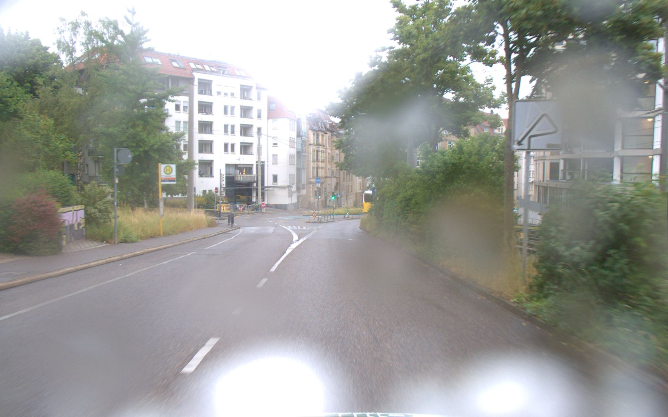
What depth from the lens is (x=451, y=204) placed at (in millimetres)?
14748

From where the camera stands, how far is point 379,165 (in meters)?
41.5

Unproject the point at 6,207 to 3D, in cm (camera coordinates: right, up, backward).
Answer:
(-951, -8, -1603)

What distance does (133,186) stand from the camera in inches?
1379

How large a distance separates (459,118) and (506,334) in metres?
15.1

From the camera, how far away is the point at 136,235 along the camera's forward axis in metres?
24.0

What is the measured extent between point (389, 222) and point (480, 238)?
46.8 feet

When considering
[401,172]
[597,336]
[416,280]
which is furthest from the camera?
[401,172]

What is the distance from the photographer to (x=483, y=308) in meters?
9.11

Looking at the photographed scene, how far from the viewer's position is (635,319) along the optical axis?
6.06 metres

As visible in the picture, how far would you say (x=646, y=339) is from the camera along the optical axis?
572cm

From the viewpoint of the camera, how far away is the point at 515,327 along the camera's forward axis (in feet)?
25.2

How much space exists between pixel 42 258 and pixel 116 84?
2245 centimetres

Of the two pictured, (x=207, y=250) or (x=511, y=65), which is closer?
(x=511, y=65)

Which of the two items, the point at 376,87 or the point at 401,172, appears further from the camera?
the point at 401,172

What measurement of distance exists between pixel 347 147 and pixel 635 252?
112 ft

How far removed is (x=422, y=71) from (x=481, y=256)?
14.6 ft

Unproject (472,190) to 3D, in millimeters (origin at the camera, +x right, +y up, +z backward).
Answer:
(3416, 369, -14443)

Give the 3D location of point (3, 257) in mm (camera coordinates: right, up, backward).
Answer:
(-9310, -1379, -15567)

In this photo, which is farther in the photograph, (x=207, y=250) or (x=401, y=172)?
(x=401, y=172)

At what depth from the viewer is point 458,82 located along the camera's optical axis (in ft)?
64.9

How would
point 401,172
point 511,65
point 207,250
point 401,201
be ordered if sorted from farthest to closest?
point 401,172, point 401,201, point 207,250, point 511,65

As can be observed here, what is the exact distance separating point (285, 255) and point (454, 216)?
6.47 meters
